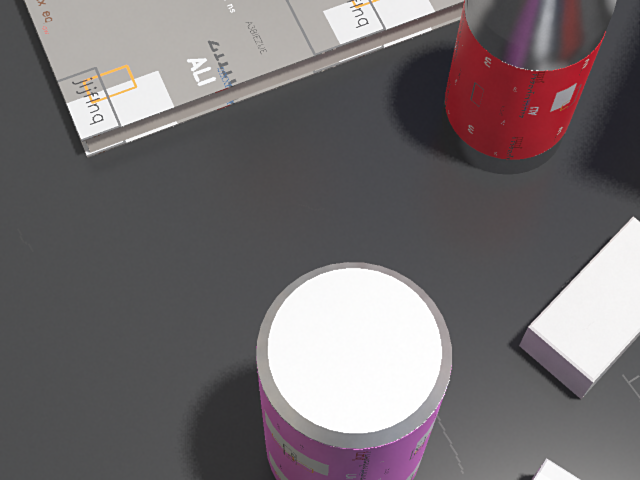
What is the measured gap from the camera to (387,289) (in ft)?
1.370

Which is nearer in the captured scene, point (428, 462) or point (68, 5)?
point (428, 462)

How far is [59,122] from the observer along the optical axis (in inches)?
22.91

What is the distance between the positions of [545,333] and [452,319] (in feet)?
0.153

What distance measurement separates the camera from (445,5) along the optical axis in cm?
59.2

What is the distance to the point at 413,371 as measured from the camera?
406 mm

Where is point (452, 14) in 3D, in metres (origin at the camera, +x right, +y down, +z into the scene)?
(0.065, -0.111, 0.603)

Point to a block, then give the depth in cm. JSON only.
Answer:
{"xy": [591, 316], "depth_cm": 51.7}

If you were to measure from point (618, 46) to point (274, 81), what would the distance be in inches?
6.72

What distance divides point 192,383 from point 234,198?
0.091 meters

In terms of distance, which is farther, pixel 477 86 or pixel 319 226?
pixel 319 226

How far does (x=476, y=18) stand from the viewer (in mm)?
487

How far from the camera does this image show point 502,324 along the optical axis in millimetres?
543

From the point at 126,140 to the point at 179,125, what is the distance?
0.085 feet

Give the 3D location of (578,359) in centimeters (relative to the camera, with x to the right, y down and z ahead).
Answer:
(10.7, 5.0, 50.9)

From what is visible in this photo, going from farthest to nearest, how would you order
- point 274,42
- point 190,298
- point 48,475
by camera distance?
1. point 274,42
2. point 190,298
3. point 48,475

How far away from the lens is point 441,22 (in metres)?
0.605

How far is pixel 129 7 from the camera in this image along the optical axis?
1.933 feet
